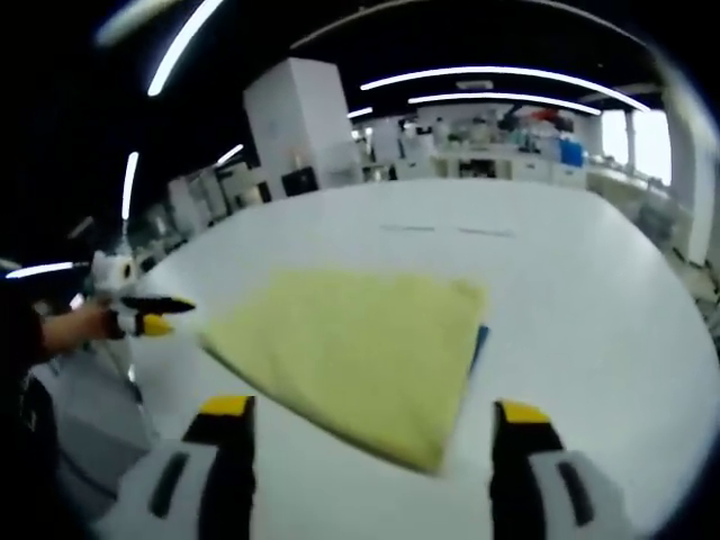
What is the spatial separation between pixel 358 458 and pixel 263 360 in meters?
0.16

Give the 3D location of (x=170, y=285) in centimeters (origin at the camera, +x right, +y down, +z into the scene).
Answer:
(-69.9, -2.2, 61.3)

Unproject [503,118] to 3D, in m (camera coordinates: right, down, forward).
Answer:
(3.240, -4.199, 3.905)

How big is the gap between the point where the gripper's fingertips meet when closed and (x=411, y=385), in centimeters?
7.5

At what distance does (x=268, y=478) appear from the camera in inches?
5.41

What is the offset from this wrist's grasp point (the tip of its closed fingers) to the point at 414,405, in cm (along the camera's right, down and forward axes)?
(2.5, 3.8, 4.9)

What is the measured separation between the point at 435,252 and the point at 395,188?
632 mm

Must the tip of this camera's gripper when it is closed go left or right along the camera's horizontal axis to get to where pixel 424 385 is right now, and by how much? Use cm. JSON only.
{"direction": "right", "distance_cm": 3.6}

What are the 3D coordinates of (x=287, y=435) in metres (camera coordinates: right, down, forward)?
(-0.073, 0.128, 0.173)

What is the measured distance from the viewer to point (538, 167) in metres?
1.52

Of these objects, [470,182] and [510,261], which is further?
[470,182]

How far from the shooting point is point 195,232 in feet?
13.66

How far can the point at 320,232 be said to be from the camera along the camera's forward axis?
1.969 feet

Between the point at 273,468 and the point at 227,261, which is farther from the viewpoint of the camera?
the point at 227,261

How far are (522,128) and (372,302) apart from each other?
20.440ft

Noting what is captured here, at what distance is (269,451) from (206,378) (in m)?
0.15

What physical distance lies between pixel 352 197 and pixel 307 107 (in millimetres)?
2200

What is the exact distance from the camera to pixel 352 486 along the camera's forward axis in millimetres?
130

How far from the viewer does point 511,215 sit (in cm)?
47.0

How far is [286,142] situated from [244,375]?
2926 mm

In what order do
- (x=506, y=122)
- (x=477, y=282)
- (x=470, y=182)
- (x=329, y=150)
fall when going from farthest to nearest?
(x=506, y=122) → (x=329, y=150) → (x=470, y=182) → (x=477, y=282)

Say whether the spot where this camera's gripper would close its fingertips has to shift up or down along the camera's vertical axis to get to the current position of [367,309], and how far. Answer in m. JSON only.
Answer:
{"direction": "up", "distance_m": 0.033}

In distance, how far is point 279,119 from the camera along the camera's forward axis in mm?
2131

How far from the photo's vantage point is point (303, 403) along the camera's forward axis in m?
0.20

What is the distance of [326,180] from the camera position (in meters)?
2.58

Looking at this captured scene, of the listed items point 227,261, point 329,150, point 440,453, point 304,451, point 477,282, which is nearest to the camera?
point 440,453

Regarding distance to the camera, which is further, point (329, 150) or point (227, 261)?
point (329, 150)
